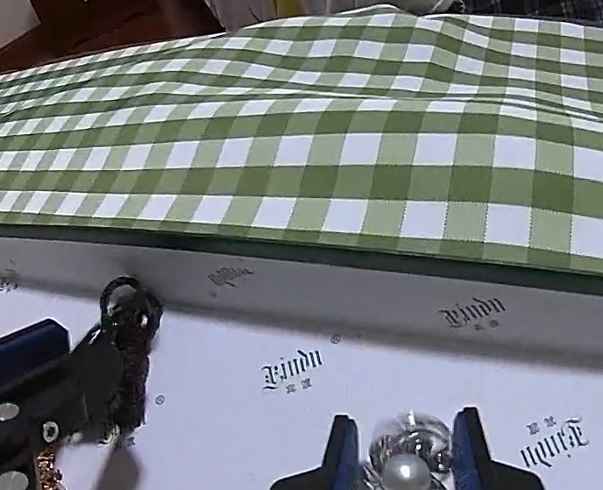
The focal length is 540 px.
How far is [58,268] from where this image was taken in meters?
0.197

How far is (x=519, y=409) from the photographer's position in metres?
0.129

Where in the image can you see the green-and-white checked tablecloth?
(507,155)

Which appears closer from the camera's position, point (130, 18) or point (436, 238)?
point (436, 238)

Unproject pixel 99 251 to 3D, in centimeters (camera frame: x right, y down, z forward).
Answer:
(-7.0, 0.1, 17.7)

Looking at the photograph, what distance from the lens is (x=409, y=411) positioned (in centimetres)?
13.6

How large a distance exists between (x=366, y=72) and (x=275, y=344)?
0.169 metres

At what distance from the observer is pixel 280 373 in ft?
0.511

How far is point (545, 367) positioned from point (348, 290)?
0.059 metres

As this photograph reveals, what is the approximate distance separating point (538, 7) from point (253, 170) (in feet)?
0.949

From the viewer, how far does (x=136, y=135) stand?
0.261 meters

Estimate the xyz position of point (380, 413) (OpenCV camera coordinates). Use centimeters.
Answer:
(2.1, 4.5, 13.9)

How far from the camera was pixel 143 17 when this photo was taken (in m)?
1.863

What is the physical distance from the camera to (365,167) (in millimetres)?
197

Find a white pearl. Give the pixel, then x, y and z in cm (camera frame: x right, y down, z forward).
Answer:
(407,471), at (2.4, 5.3, 11.7)

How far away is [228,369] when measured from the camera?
0.531ft

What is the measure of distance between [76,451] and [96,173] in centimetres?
14.6

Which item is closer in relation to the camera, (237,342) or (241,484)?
(241,484)

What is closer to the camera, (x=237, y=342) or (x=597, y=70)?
(x=237, y=342)
